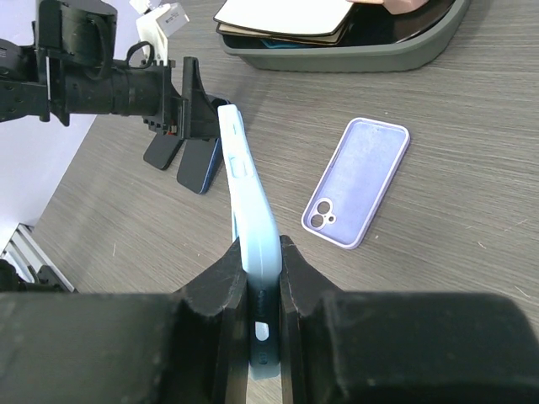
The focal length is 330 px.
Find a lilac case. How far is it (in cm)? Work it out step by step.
Position in the image: (347, 197)
Opposite edges: (326, 239), (384, 123)
Apparent size = √((384 − 326)² + (239 − 123)²) = 130 px
Physical size ≈ 15.1 cm
Depth = focal length × physical size / apparent size = 330 × 15.1 / 130 = 38.3 cm
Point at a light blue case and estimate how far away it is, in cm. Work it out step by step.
Position in the image: (253, 220)
Opposite edges: (240, 242), (279, 237)
Apparent size = √((279 − 240)² + (242 − 237)²) = 39 px
Physical size ≈ 1.2 cm
Depth = focal length × physical size / apparent size = 330 × 1.2 / 39 = 10.2 cm
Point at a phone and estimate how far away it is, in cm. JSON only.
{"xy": [203, 155], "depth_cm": 51.4}
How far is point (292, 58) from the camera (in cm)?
44.5
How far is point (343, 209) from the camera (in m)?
0.377
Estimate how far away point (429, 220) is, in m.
0.330
